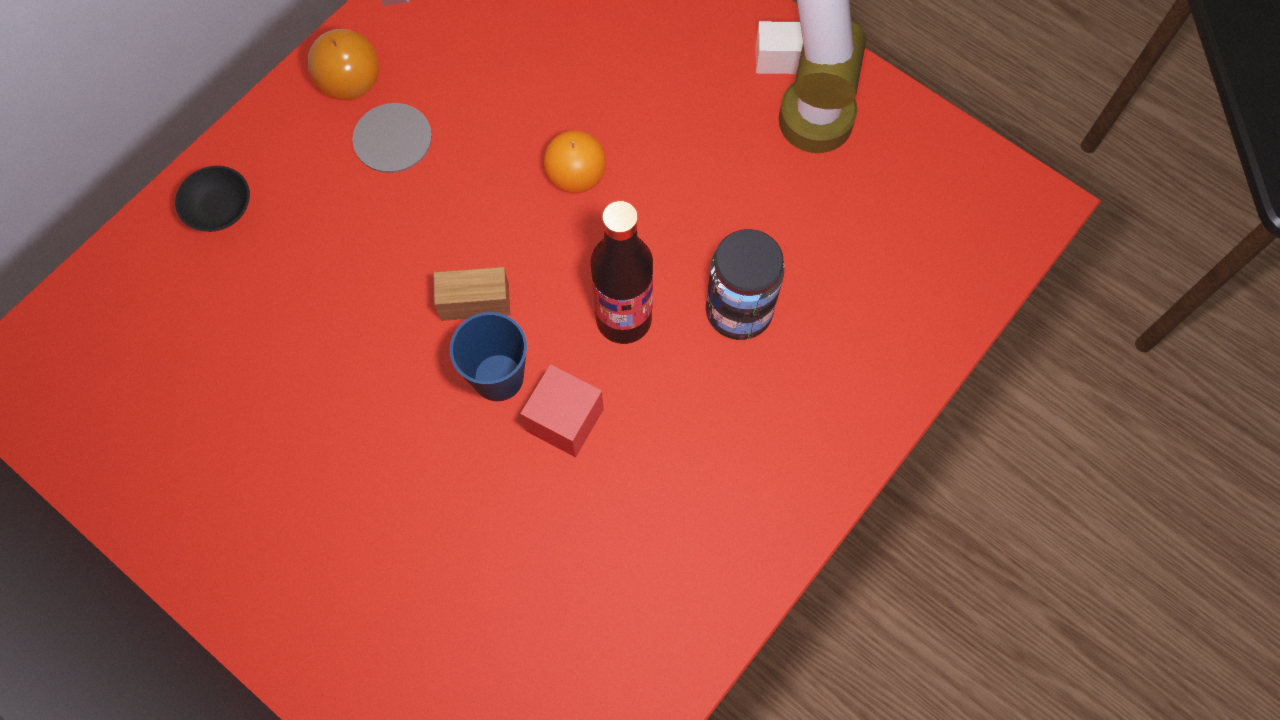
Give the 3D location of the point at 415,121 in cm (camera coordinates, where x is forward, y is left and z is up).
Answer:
(133.3, 25.5, 27.0)

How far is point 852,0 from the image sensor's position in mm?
2197

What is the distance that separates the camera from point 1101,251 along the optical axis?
79.25 inches

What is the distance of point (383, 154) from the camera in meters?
1.318

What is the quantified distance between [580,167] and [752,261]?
0.236m

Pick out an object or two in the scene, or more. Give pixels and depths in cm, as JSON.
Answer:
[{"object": "jar", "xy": [744, 284], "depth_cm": 112.6}, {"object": "block", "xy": [471, 293], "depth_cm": 121.2}]

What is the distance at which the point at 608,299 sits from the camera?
3.736ft

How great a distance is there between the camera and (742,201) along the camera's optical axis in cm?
130.1

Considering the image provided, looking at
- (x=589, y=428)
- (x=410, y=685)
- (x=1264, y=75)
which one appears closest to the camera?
(x=410, y=685)

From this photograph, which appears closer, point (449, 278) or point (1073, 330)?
point (449, 278)

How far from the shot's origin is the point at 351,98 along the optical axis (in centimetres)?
132.0

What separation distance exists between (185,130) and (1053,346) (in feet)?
4.643

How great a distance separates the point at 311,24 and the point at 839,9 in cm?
102.1

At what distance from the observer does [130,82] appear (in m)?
1.600

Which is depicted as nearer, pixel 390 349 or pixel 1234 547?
pixel 390 349

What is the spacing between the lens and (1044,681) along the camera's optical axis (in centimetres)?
176.2

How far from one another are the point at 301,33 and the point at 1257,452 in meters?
1.656

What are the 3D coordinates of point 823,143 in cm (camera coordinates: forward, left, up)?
(129.8, -20.3, 23.9)
